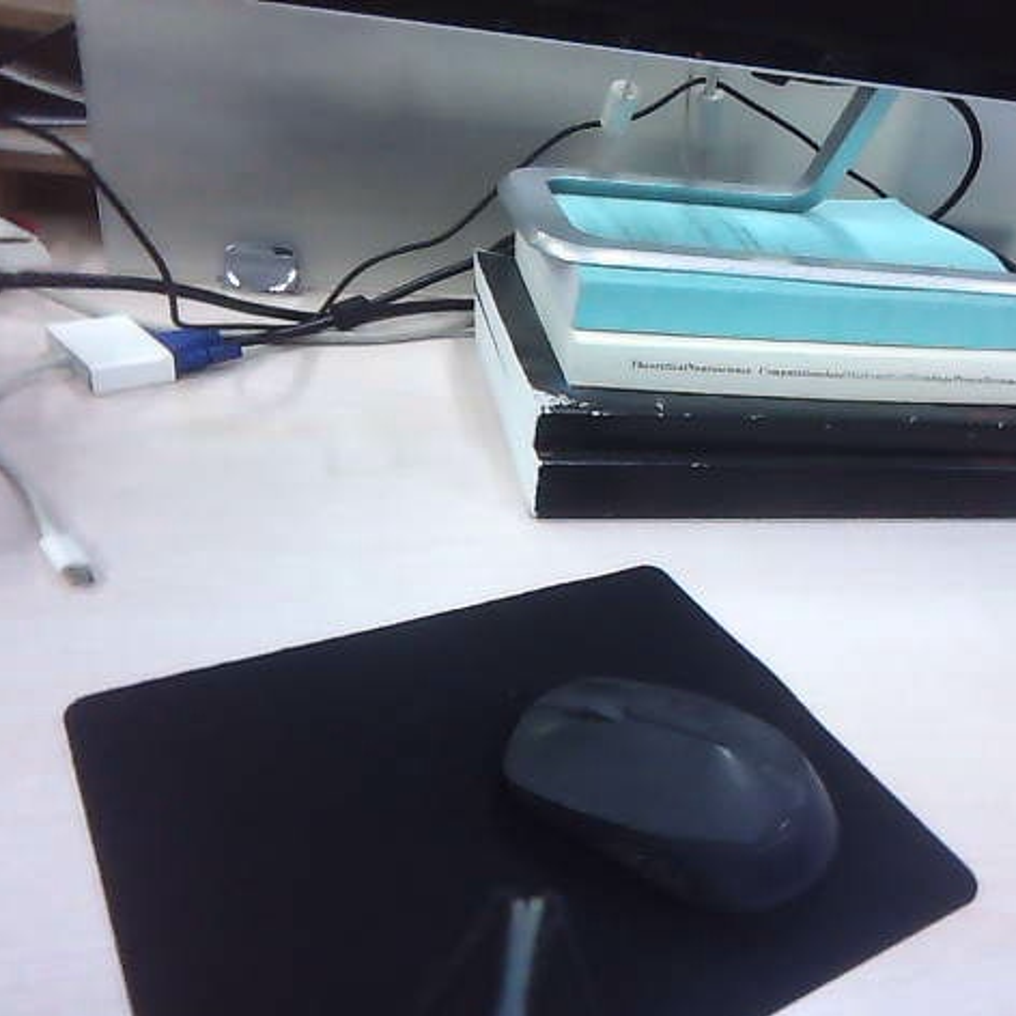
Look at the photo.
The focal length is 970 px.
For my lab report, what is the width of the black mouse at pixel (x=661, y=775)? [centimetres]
5.3 cm

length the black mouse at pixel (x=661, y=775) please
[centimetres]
9.4 cm

